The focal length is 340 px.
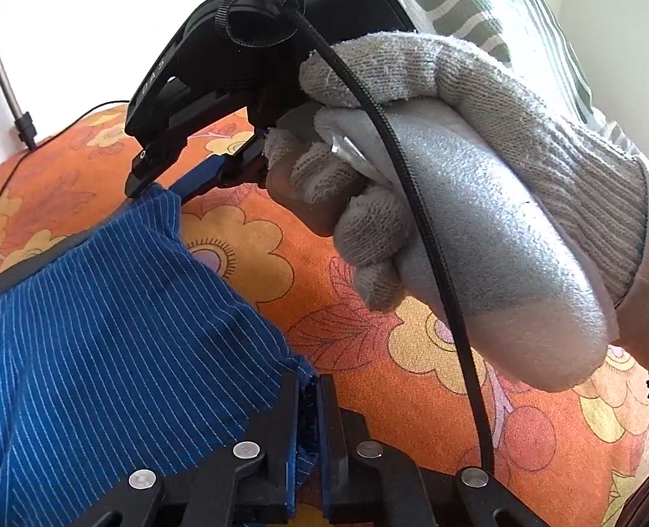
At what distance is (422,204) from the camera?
86 mm

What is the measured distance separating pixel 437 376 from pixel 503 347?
70mm

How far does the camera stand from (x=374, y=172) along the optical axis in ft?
0.31

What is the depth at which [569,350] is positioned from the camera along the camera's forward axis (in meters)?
0.07

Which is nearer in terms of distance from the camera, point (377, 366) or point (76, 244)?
point (377, 366)

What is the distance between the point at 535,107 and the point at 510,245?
47 mm

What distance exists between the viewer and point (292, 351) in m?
0.15

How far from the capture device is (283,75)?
11.2cm

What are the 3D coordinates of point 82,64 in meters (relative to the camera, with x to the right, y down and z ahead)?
(-0.314, -0.279, 0.305)

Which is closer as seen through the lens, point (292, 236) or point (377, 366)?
point (377, 366)

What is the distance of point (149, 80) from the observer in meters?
0.12

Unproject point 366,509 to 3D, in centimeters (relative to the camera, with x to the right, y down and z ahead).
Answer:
(1.0, 5.4, 6.0)

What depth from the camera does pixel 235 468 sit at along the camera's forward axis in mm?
64

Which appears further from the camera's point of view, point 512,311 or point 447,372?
point 447,372

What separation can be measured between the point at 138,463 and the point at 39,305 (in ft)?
0.37

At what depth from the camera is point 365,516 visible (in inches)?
2.38

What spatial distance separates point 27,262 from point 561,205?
283 millimetres

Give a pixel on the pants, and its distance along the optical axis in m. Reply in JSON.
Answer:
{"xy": [56, 339], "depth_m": 0.131}
